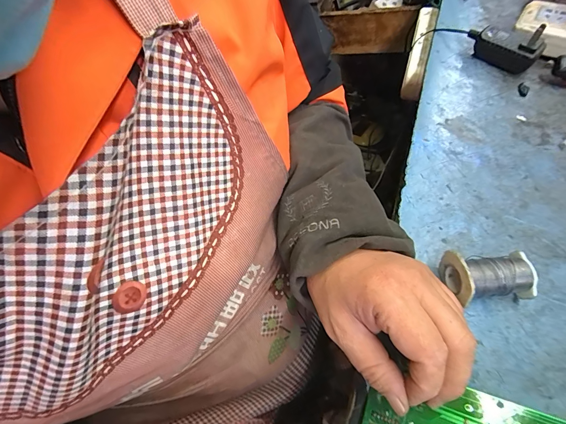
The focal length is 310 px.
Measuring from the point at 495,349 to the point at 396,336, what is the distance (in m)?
0.120

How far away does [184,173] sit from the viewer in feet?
0.570

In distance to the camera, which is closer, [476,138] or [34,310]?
[34,310]

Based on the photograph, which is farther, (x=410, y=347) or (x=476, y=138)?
(x=476, y=138)

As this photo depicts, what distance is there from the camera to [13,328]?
13.1 cm

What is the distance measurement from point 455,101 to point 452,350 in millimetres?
321

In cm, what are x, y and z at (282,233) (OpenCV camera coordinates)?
(-0.1, 2.0, 29.0)

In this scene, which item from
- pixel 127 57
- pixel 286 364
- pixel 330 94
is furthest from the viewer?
pixel 330 94

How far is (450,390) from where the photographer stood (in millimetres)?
202

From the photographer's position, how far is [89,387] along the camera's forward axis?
0.550 ft

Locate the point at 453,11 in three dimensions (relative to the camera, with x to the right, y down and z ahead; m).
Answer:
(0.267, -0.314, 0.493)

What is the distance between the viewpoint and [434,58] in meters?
0.433

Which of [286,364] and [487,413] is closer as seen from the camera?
[487,413]

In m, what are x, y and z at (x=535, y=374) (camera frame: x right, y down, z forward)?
(0.197, 0.127, 0.246)

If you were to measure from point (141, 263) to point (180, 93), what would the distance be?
3.57 inches

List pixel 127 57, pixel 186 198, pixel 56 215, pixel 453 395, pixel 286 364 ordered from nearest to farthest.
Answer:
pixel 56 215 → pixel 127 57 → pixel 186 198 → pixel 453 395 → pixel 286 364

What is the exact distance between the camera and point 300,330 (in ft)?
1.123

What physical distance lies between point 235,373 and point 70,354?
0.188m

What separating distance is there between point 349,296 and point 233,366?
14.8 centimetres

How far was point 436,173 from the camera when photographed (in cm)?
34.3

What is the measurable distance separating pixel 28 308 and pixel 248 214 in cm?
12.7

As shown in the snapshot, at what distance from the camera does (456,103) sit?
1.289 feet

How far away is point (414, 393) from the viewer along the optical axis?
0.662 feet
